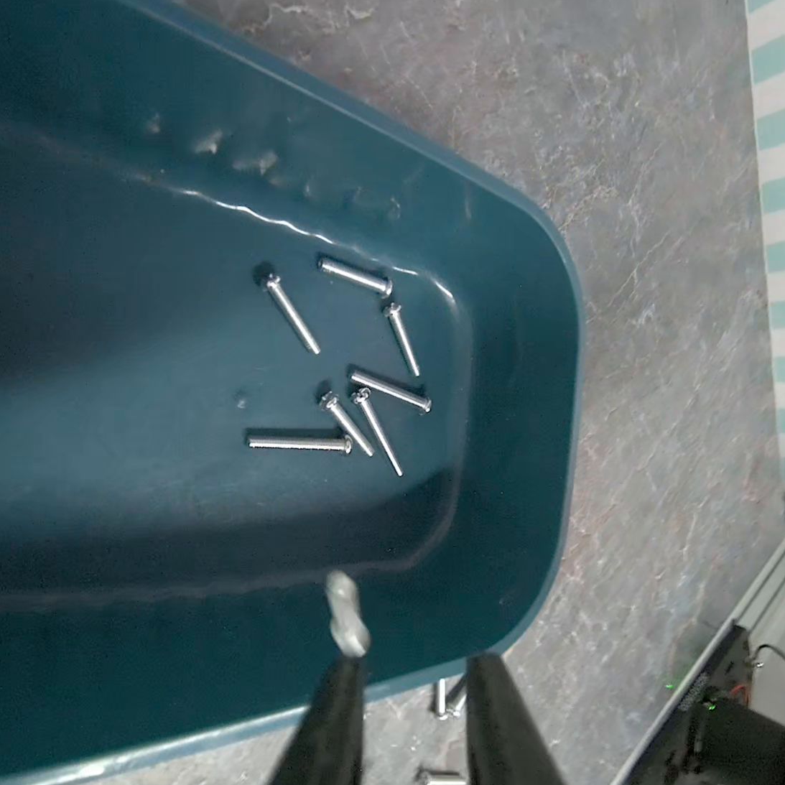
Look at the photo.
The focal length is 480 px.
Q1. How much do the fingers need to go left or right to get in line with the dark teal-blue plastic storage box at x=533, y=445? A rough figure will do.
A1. right 6 cm

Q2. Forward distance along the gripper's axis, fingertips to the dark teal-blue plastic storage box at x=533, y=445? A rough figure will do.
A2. 12 cm

